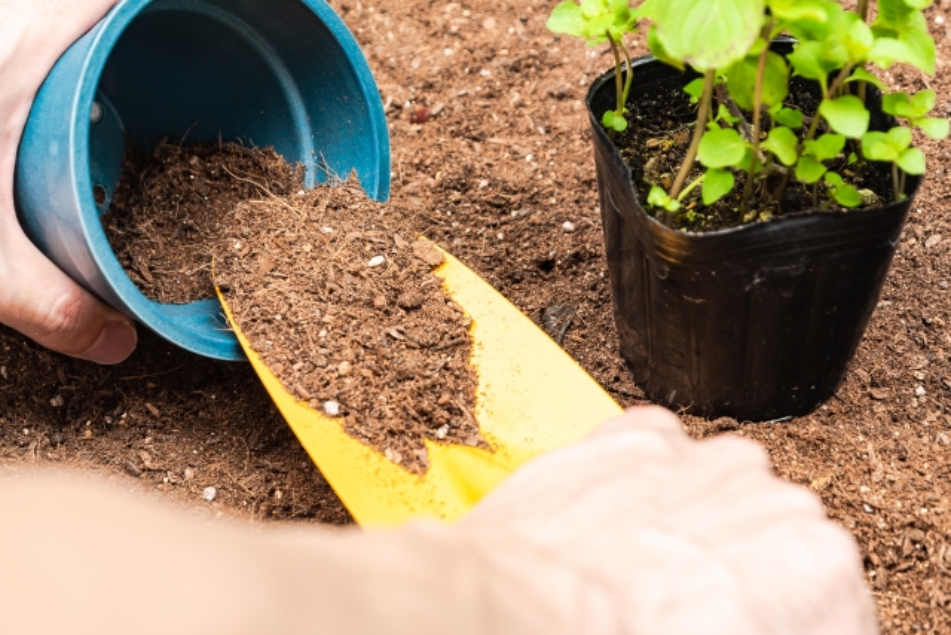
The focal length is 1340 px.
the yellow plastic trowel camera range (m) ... 0.409
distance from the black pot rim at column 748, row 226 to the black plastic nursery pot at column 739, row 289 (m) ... 0.024
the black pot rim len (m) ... 0.092
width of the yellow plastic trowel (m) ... 0.083
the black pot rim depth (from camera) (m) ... 0.371
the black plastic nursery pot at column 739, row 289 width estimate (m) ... 0.090
